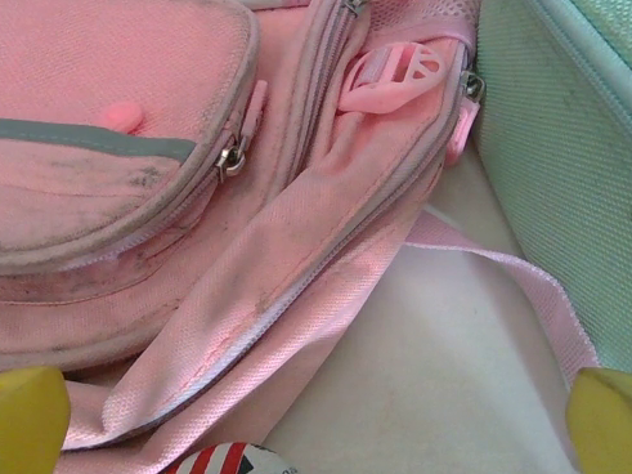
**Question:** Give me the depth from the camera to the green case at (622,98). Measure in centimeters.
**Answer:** 11.0 centimeters

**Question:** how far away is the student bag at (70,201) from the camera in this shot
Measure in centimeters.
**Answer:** 14.9 centimeters

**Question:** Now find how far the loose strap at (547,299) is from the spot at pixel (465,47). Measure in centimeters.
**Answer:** 10.0 centimeters

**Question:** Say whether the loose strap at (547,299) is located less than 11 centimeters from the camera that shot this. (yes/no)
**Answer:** no

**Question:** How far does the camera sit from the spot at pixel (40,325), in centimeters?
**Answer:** 15.2 centimeters

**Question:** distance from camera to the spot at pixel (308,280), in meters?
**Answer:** 0.152 meters

